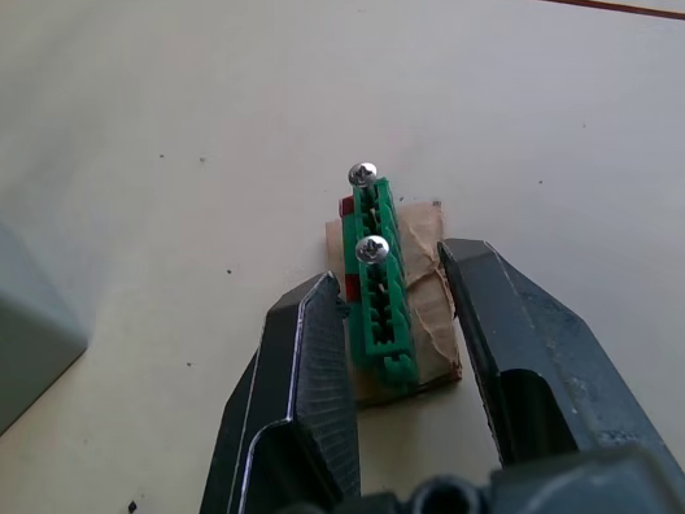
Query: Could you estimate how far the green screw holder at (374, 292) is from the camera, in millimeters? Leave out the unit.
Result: 101
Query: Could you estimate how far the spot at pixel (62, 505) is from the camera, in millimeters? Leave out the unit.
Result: 121
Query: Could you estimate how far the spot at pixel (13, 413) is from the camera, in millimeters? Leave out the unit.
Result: 135
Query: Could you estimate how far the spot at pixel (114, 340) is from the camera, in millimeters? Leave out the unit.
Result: 142
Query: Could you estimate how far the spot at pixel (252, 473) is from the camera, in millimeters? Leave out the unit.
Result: 63
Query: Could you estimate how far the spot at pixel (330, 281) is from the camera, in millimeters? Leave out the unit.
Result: 103
